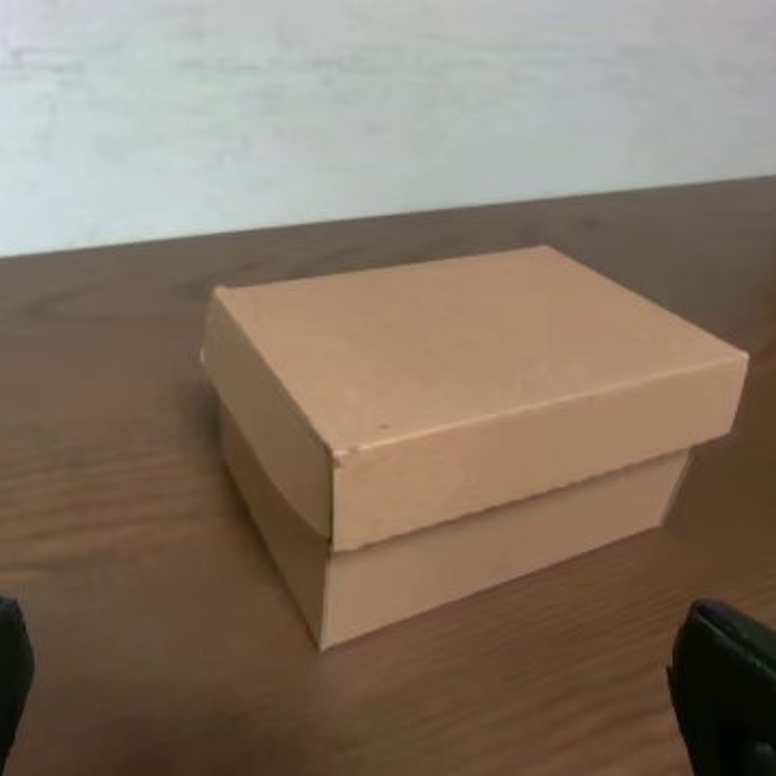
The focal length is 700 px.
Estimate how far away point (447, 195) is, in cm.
72.0
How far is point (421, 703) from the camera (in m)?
0.27
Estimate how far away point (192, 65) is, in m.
0.55
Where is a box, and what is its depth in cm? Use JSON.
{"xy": [473, 399], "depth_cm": 25.4}
